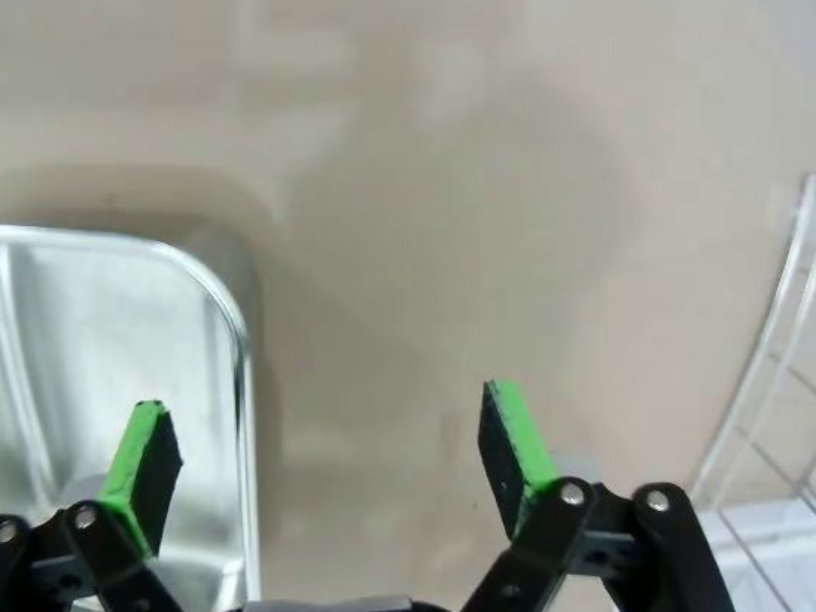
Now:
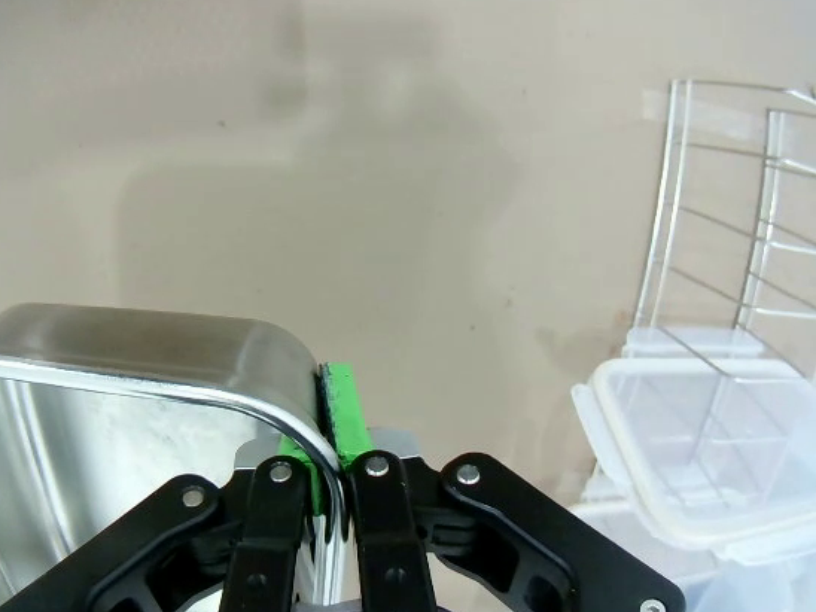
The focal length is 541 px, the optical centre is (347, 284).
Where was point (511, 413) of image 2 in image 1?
hidden
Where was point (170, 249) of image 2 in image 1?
[37, 362]
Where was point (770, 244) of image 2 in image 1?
out of view
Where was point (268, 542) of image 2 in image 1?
on the gripper
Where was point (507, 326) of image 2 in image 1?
hidden
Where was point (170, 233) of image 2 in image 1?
[35, 340]
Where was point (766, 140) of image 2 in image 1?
out of view
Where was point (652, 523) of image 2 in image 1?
out of view
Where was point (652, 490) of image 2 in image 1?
out of view
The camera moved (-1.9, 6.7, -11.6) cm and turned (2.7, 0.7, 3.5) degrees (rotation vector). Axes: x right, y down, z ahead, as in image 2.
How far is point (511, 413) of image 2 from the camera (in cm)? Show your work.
Same point in image 1: hidden, so can't triangulate
Depth by eye ≈ 32.4 cm
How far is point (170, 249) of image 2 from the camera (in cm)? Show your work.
Same point in image 1: (37, 362)
Lens distortion: too large to triangulate
Depth by eye ≈ 30.0 cm
